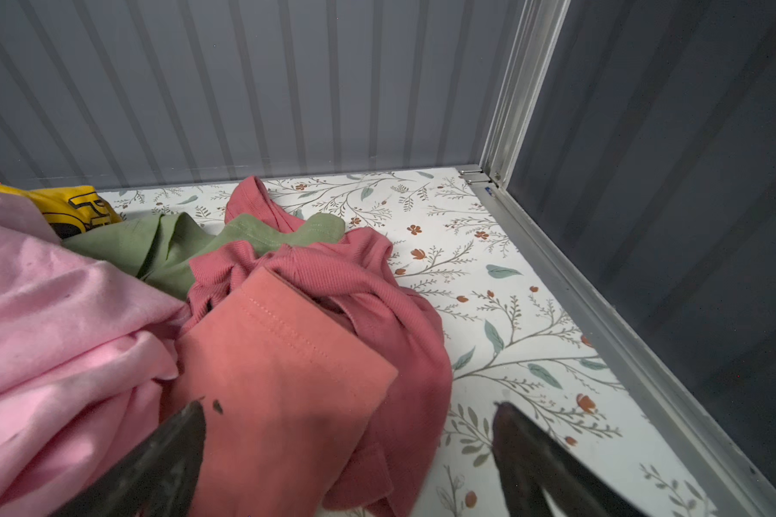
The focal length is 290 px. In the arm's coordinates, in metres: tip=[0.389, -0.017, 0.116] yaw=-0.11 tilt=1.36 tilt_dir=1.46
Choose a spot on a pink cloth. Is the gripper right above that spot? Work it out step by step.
Pink cloth: pixel (343, 273)
Going straight down, the gripper lands at: (347, 477)
Error right in the image ≈ -0.002 m
Error up in the image ≈ 0.079 m
Image right, in the arm's axes = (cos(yaw), sin(yaw)) = (cos(-0.11), sin(-0.11)) = (0.994, -0.110)
Image up, in the arm's axes = (-sin(yaw), cos(yaw)) = (0.110, 0.994)
Move = error right * image right + error up * image up = -0.002 * (0.994, -0.110) + 0.079 * (0.110, 0.994) = (0.007, 0.079) m
New position = tip + move = (0.389, -0.017) + (0.007, 0.079) = (0.396, 0.062) m
Length of the move = sqrt(0.007^2 + 0.079^2) = 0.079 m
Lined up (within 0.02 m)? 0.079 >= 0.02, so no
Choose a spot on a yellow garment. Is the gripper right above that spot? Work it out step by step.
Yellow garment: pixel (76, 210)
Going straight down, the gripper lands at: (347, 477)
Error right in the image ≈ -0.234 m
Error up in the image ≈ 0.177 m
Image right, in the arm's axes = (cos(yaw), sin(yaw)) = (cos(-0.11), sin(-0.11)) = (0.994, -0.110)
Image up, in the arm's axes = (-sin(yaw), cos(yaw)) = (0.110, 0.994)
Move = error right * image right + error up * image up = -0.234 * (0.994, -0.110) + 0.177 * (0.110, 0.994) = (-0.213, 0.202) m
New position = tip + move = (0.389, -0.017) + (-0.213, 0.202) = (0.176, 0.185) m
Length of the move = sqrt((-0.213)^2 + 0.202^2) = 0.294 m
Lined up (within 0.02 m)? 0.294 >= 0.02, so no
